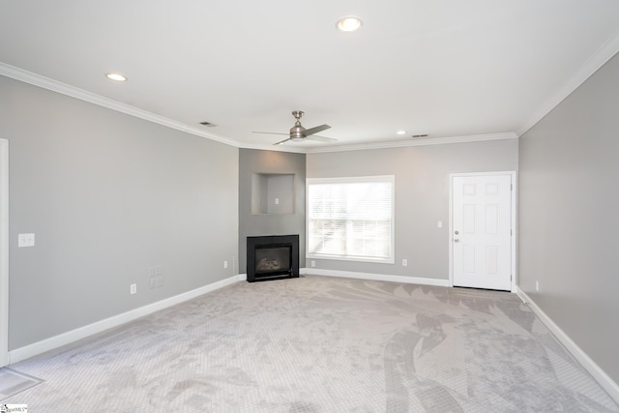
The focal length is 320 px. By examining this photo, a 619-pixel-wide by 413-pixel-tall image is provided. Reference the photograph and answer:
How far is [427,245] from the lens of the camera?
5.85m

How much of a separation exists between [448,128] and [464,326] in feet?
9.41

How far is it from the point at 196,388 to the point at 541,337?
3.54m

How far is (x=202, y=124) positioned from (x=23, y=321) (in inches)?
122

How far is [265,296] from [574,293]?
386cm

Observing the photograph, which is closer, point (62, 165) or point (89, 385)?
point (89, 385)

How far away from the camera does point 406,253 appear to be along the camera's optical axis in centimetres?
600

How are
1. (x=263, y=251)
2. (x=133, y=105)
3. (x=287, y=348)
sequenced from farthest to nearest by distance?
(x=263, y=251)
(x=133, y=105)
(x=287, y=348)

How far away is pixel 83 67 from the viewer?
112 inches

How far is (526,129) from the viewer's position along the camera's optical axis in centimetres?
477

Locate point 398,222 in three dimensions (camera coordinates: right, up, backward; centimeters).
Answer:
(167, -31, -605)

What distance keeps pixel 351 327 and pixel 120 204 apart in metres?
3.13

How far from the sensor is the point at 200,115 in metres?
4.34

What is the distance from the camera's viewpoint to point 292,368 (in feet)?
9.34

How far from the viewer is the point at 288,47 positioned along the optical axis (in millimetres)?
2496

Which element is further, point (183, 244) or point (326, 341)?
point (183, 244)

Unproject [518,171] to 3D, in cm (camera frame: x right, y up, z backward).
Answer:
(340, 56, -526)

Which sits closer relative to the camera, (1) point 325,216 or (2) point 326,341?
(2) point 326,341

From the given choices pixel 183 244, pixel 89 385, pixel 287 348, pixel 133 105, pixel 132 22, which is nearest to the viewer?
pixel 132 22

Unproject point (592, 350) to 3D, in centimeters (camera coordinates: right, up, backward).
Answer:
(241, -123, -276)

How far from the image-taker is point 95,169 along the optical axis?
11.9 ft

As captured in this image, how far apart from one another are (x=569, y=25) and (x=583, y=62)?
0.79 metres

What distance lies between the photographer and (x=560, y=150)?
139 inches
